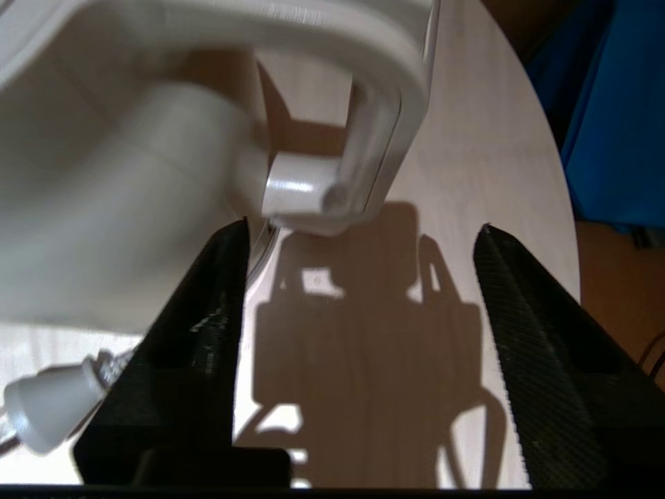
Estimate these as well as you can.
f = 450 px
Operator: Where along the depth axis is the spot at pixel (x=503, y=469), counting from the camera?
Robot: About 0.226 m.
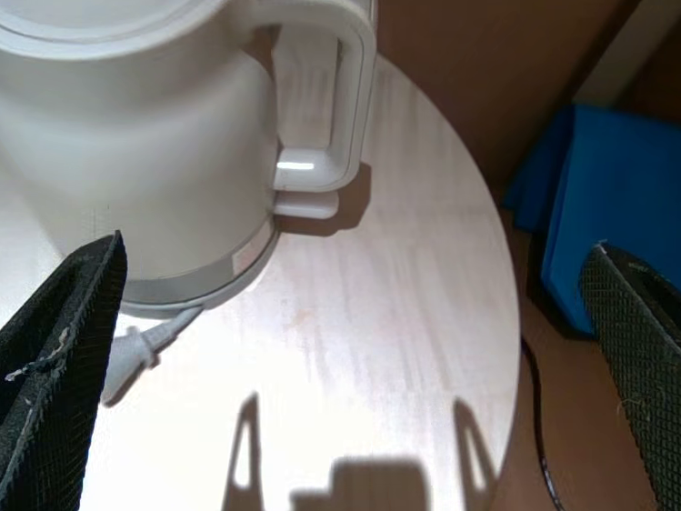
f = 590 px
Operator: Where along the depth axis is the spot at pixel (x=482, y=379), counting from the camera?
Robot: About 0.340 m.
